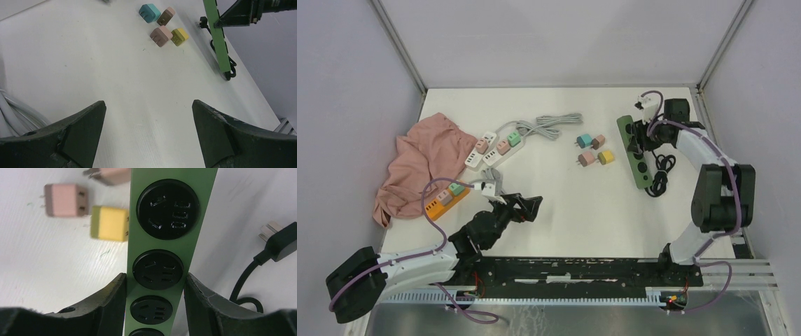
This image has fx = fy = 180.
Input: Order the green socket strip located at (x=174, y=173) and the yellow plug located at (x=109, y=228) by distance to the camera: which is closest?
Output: the green socket strip
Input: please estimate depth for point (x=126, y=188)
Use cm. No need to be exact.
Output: 23cm
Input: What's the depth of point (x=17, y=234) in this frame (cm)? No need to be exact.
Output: 28cm
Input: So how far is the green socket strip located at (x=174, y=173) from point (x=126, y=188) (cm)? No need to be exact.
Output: 15cm
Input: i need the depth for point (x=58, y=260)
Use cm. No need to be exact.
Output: 27cm
